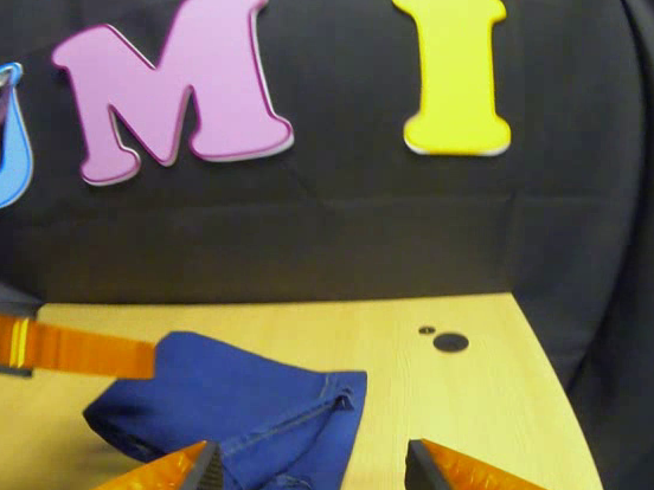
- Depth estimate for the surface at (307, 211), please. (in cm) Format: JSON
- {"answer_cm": 59.9}
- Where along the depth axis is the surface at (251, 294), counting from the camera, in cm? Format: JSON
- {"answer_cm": 68.4}
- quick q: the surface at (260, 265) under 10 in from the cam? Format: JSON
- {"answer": false}
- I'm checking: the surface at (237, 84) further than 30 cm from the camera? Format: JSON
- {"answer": true}
